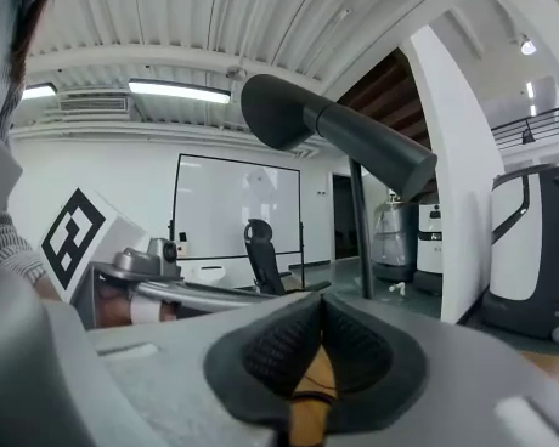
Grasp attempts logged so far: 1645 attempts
Who's closer to the camera, the point at (298, 167) or the point at (404, 120)?
Looking at the point at (298, 167) and the point at (404, 120), the camera sits closer to the point at (404, 120).
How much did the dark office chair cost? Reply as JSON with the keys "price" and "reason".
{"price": null, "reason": "I can't tell what the chair cost from a photo."}
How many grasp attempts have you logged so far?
1645 attempts
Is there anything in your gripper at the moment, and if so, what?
I don't see anything clearly held in my gripper.
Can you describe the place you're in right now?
I'm in a bright indoor space with white walls and a white corrugated ceiling fitted with long lights. A framed whiteboard stands at the back near a dark office chair, and large white-and-dark machines are on the right. A person's arm and a white block with a black-and-white square marker are on the left.
Estimate the distance between the camera and the point at (419, 135). [feet]
The camera is separated from the point at (419, 135) by 5.7 feet.
